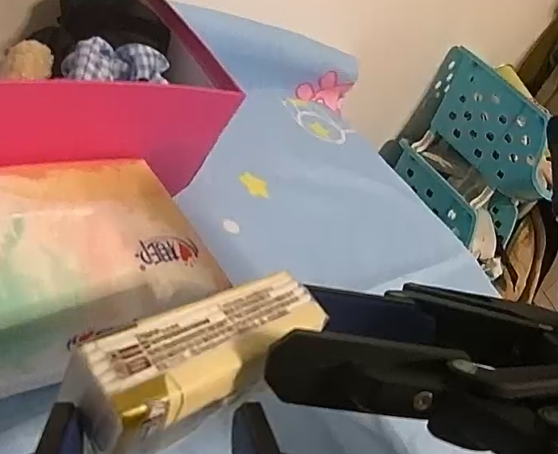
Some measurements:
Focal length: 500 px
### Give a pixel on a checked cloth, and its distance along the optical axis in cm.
(121, 61), 25.9cm

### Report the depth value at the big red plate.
not in frame

